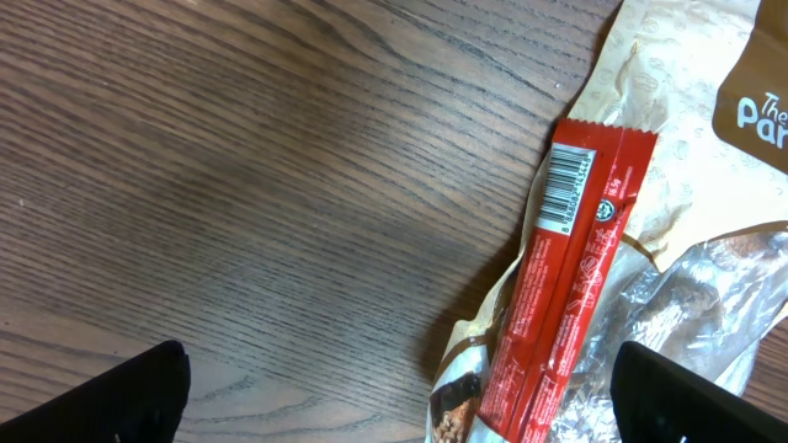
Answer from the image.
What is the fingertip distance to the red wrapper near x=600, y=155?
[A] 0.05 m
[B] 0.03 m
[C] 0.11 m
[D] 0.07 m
[C] 0.11 m

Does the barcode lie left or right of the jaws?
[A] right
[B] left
[A] right

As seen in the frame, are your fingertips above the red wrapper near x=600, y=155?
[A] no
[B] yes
[A] no

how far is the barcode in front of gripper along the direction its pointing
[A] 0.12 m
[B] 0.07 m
[B] 0.07 m

